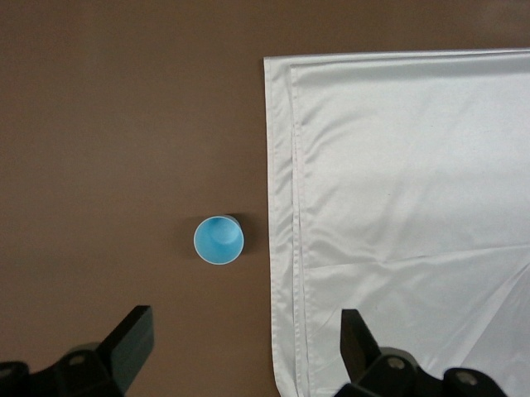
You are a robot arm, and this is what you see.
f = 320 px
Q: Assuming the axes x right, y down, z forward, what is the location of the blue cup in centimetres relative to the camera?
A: (-8.8, 6.7, 57.4)
